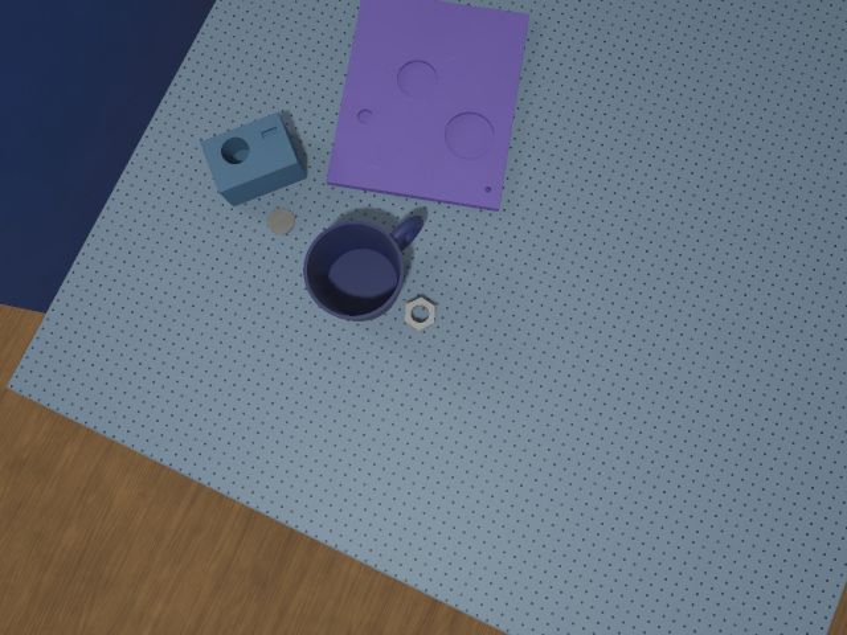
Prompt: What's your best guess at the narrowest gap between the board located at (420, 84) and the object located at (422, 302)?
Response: Around 9.2 centimetres.

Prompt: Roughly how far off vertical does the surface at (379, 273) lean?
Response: Around 90 deg.

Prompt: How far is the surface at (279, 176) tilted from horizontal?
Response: Around 89 deg.

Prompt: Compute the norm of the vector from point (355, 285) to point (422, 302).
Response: Around 6.3 centimetres.

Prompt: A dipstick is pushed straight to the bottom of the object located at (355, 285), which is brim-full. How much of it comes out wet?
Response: Around 6.2 centimetres.

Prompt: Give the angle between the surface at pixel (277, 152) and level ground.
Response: Around 0 deg.

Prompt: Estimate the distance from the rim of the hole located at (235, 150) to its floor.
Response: Around 2.8 centimetres.

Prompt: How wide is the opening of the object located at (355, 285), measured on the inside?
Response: Around 7.5 centimetres.

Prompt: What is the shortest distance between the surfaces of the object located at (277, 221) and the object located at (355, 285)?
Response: Around 4.9 centimetres.

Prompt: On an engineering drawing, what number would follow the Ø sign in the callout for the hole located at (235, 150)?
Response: Around 2.5 centimetres.

